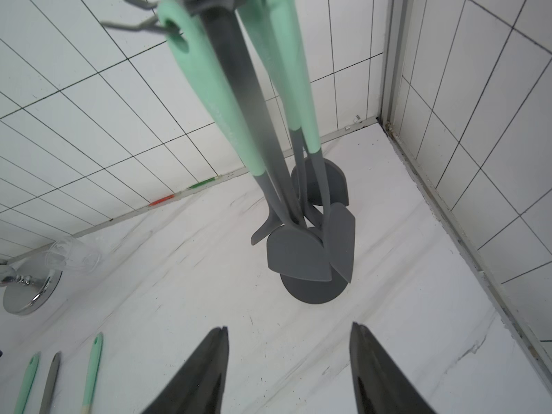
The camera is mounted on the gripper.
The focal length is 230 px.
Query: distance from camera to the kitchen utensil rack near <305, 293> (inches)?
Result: I'd estimate 16.6 inches.
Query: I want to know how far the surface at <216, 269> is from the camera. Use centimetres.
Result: Around 50.2 centimetres.
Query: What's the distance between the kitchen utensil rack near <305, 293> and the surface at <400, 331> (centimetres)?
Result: Looks like 16.0 centimetres.
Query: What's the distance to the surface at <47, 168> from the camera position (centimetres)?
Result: Around 53.2 centimetres.
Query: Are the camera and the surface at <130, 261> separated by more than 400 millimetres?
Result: yep
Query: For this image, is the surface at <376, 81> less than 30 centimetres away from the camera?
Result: nope
